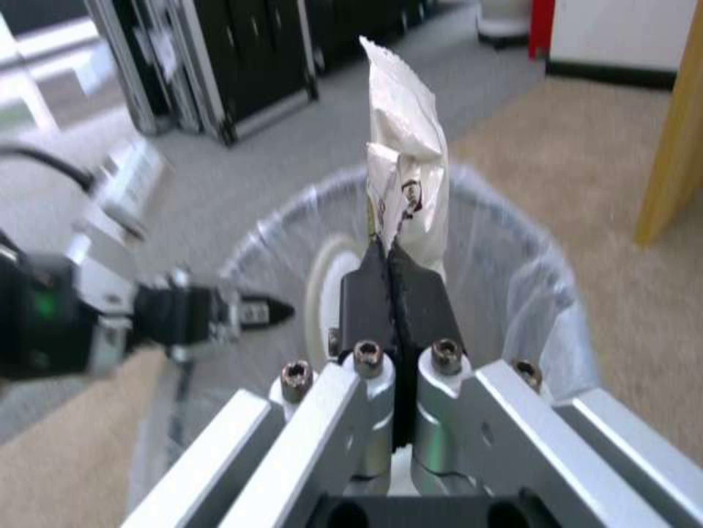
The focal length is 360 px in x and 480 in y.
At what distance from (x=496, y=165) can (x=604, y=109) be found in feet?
1.277

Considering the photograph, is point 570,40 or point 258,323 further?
point 570,40

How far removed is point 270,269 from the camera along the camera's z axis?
0.239m

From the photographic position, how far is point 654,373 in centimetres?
50.1

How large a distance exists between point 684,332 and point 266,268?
63.8cm

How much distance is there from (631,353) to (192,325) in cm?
61.8

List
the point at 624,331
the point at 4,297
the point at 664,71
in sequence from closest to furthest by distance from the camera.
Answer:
1. the point at 4,297
2. the point at 624,331
3. the point at 664,71

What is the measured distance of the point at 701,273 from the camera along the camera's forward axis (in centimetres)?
59.1

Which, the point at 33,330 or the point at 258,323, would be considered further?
the point at 258,323

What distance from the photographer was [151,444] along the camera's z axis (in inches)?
6.80

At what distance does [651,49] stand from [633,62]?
5.0cm

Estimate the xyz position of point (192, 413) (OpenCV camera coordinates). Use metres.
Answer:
(-0.084, 0.059, 0.185)

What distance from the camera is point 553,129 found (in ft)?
3.299

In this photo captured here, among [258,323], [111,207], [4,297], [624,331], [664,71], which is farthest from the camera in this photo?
[664,71]

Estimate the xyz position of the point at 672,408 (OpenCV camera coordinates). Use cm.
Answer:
(42.7, 14.5, 46.8)

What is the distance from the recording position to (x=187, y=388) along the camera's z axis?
184mm

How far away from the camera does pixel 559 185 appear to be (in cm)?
83.0

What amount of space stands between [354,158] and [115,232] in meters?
1.040

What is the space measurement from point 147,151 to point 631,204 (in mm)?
887

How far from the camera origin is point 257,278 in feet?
0.770

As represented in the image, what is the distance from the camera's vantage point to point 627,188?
77.6 cm

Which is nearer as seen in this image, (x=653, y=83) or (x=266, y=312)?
(x=266, y=312)

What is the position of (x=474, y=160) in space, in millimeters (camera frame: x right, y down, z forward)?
(339, -215, 984)
